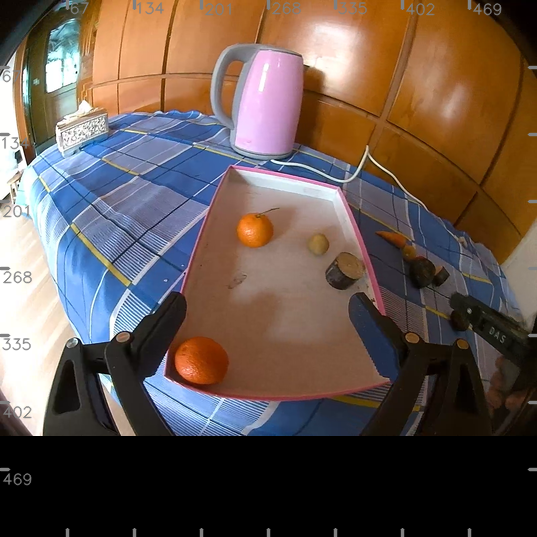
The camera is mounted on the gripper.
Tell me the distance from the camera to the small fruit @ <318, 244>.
0.24 m
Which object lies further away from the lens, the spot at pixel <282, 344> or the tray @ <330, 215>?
The tray @ <330, 215>
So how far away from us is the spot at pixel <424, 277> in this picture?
0.24 m
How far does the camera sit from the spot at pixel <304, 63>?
0.39 m
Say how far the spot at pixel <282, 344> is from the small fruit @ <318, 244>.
0.12 m
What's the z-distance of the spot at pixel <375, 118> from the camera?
0.42 m
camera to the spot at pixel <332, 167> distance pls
0.45 m
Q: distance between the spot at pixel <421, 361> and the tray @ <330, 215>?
0.27 m
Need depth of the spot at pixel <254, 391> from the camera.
0.13 m
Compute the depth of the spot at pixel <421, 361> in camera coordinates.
0.05 m
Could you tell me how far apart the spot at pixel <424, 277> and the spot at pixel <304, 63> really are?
0.55 m
